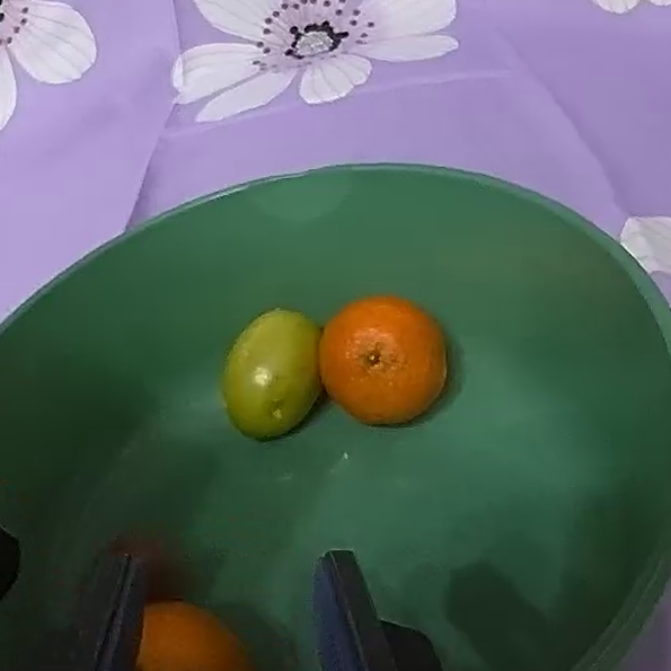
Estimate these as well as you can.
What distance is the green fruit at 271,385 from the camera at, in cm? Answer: 23.8 centimeters.
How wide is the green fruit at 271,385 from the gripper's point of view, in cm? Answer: 3.3 centimeters.
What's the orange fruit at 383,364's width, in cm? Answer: 4.2 centimeters.
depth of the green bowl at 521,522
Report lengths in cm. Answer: 19.2 centimeters.
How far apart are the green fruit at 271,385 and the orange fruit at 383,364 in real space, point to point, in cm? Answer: 4.1 centimeters.
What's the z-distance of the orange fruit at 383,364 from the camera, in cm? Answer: 21.8 centimeters.
